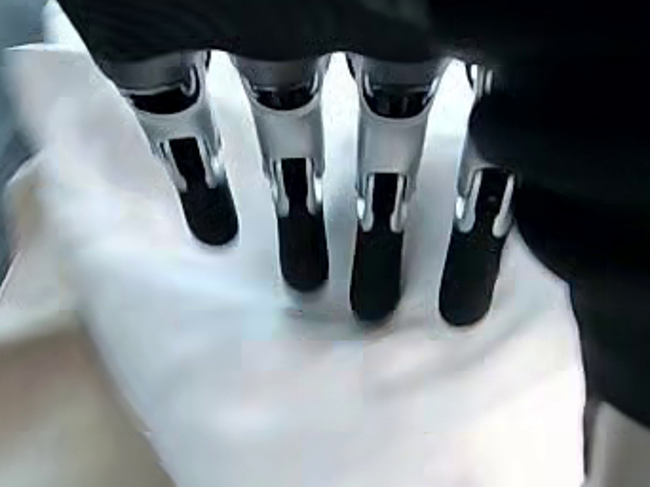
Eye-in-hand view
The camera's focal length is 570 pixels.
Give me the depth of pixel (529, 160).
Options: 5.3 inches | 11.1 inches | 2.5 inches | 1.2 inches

2.5 inches

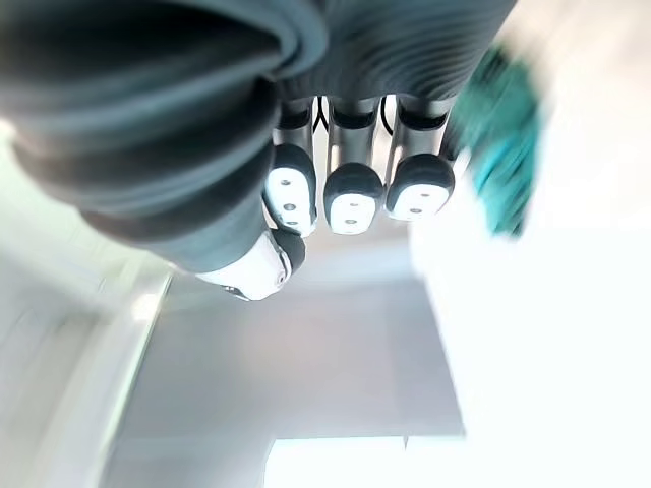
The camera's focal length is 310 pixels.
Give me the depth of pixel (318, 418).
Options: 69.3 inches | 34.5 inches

69.3 inches

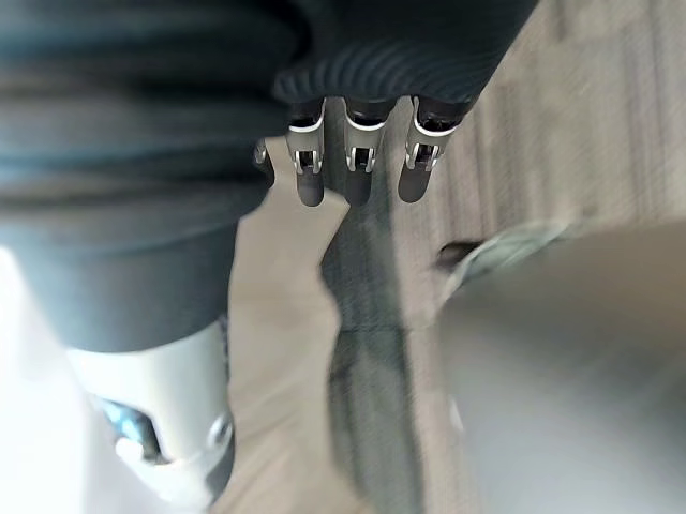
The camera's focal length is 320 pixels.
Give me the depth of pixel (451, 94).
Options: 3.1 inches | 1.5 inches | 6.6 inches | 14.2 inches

3.1 inches

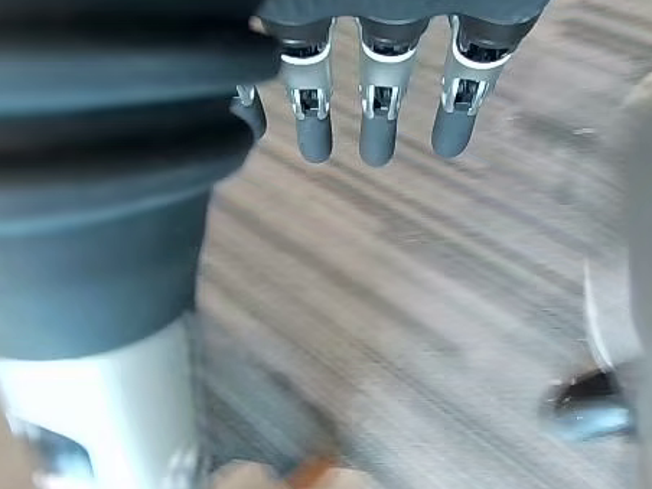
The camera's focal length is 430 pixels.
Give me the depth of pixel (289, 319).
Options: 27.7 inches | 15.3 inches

27.7 inches

